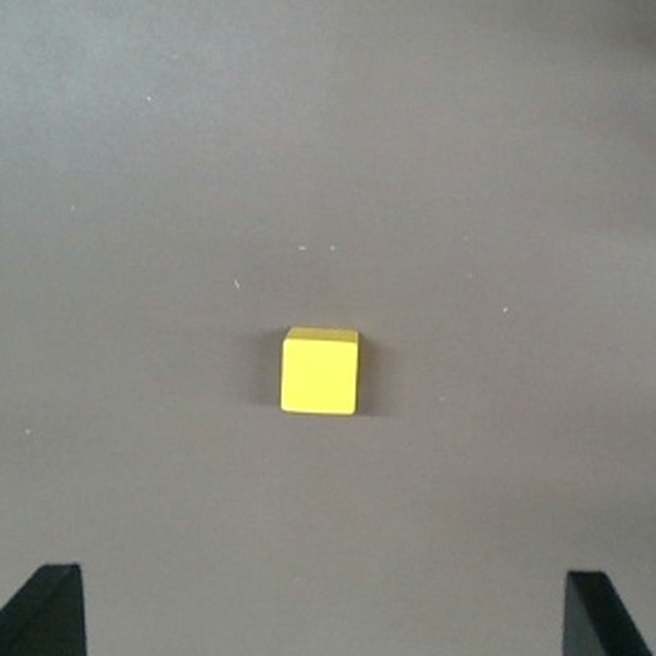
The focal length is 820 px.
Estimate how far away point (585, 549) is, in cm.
61.1
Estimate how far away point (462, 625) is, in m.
0.621
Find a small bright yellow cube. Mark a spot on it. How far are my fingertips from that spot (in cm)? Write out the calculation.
Where the fingertips would meet: at (332, 591), depth ~ 16.4 cm
Small bright yellow cube: at (318, 354), depth ~ 54.4 cm
Ahead = object depth - fingertip depth = 54.4 - 16.4 = 38.0 cm
Right of the fingertips ~ -3.4 cm
Down from the fingertips ~ -1.9 cm
Straight-line distance = sqrt(ahead**2 + right**2 + down**2) = sqrt(38.0**2 + (-3.4)**2 + (-1.9)**2) = 38.2 cm
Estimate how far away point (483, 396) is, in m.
0.597
